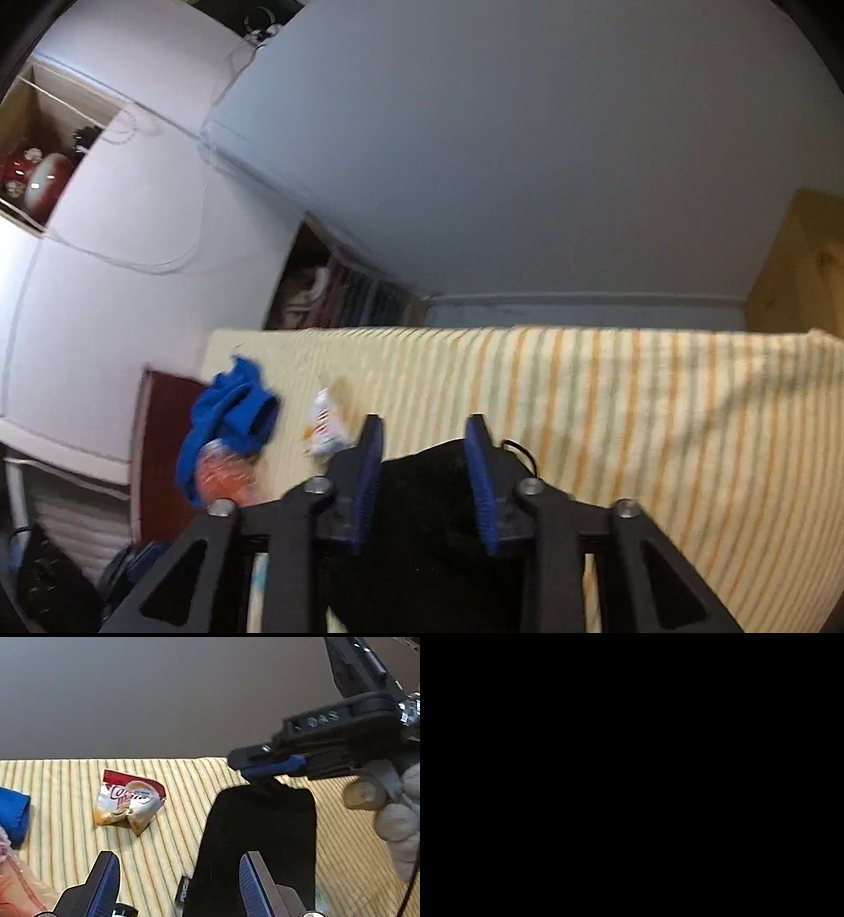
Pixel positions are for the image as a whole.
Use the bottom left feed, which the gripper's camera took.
- the grey wall panel @ column 107, row 648 distance to camera: 22 in
- object width the small coffee sachet @ column 128, row 802: 2 in
- the small coffee sachet @ column 128, row 802 depth: 10 in
